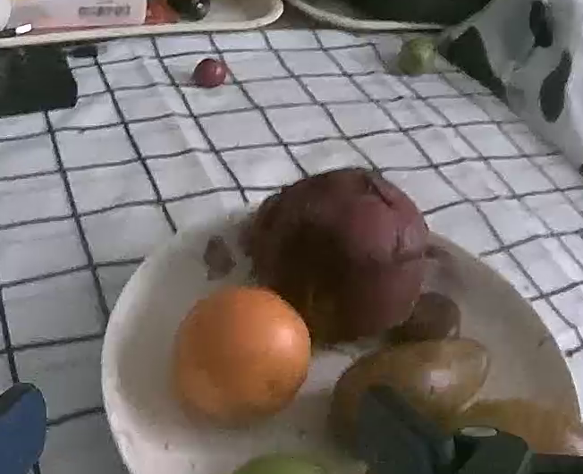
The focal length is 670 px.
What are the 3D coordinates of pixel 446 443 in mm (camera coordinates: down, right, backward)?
(35, 27, -108)

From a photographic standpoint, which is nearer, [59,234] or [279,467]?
[279,467]

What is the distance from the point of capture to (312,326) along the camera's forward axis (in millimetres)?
261

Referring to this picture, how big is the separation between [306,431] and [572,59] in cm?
39.2

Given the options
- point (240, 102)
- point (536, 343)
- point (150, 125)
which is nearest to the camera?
point (536, 343)

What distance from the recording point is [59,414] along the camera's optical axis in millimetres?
249

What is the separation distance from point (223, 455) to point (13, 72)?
0.302 meters

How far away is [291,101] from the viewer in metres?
0.464

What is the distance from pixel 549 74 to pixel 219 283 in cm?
35.7

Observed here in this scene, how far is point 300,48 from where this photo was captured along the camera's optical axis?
1.731 feet

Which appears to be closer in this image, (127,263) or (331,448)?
(331,448)

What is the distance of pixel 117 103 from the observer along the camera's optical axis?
0.421m

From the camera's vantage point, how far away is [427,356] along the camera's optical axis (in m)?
0.246

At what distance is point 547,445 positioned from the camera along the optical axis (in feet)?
0.658

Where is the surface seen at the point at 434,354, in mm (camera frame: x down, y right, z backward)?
(44, 55, -247)

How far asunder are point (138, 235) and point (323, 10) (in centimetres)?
33.1

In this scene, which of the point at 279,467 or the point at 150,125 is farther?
the point at 150,125

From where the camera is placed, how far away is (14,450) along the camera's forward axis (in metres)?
0.113

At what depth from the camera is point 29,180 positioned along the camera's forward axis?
0.349 meters

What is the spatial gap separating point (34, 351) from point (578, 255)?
12.83 inches

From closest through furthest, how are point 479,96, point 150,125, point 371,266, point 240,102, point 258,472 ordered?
1. point 258,472
2. point 371,266
3. point 150,125
4. point 240,102
5. point 479,96

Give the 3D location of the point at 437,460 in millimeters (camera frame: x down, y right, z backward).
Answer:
(37, 25, -106)

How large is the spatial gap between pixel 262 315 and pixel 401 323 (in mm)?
72
